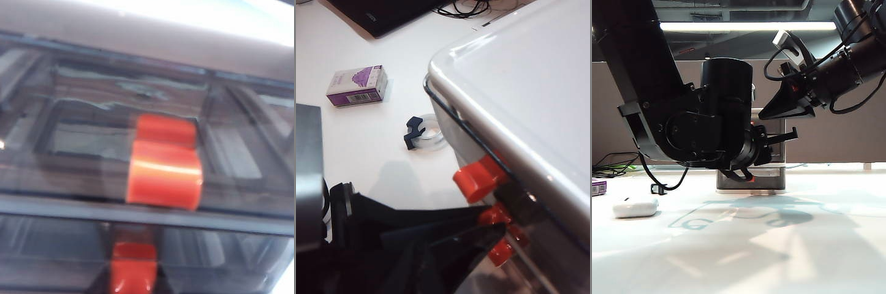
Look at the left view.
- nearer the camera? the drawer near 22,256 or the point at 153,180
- The point at 153,180 is closer.
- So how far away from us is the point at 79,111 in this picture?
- About 0.077 m.
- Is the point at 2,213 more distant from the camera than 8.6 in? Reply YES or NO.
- NO.
